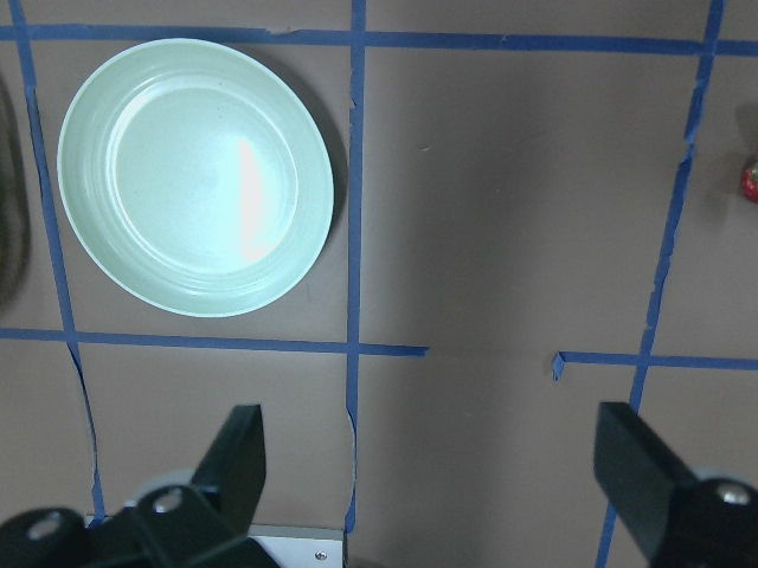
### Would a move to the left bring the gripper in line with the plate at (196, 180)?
Yes.

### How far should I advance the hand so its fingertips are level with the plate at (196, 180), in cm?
Something like 26.3 centimetres.

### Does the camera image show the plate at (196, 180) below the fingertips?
No.

